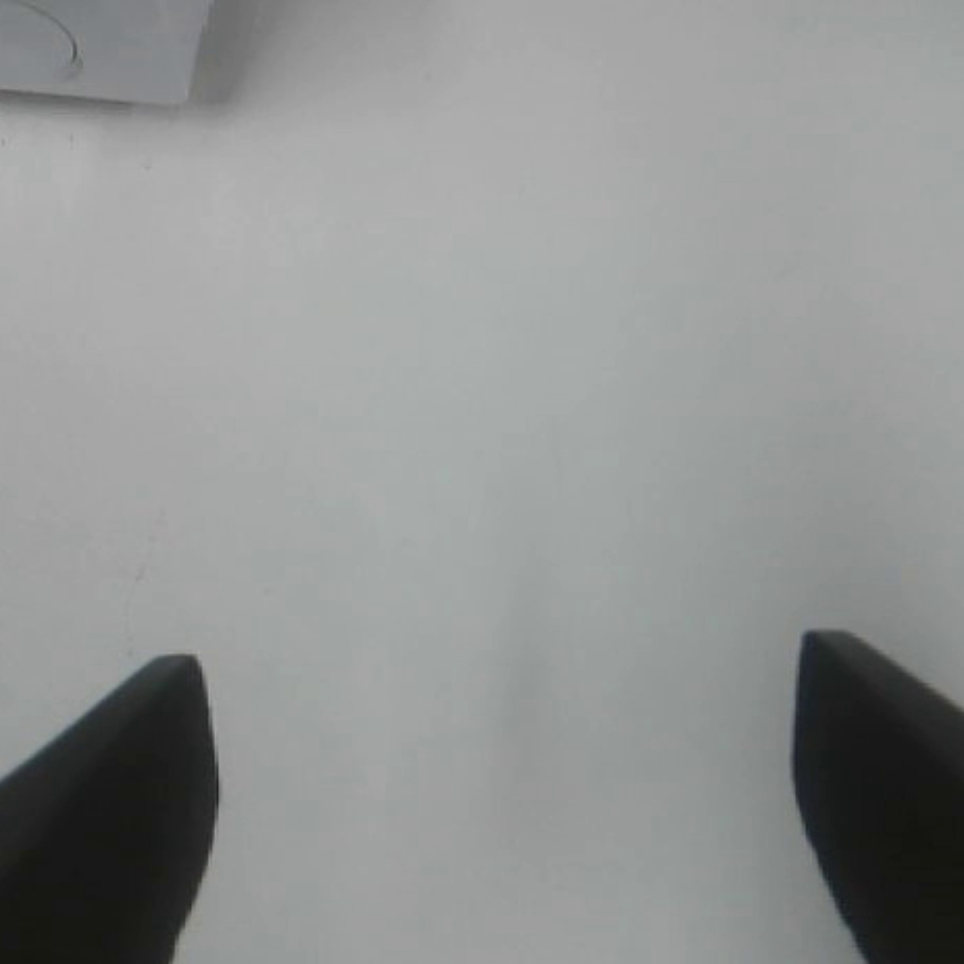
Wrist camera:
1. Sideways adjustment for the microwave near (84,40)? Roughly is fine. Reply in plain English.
Maybe 4 inches to the left.
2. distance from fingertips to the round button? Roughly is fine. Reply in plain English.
roughly 10 inches
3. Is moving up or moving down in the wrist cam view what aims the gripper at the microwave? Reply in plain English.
Needs to go up.
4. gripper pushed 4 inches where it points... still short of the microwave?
yes
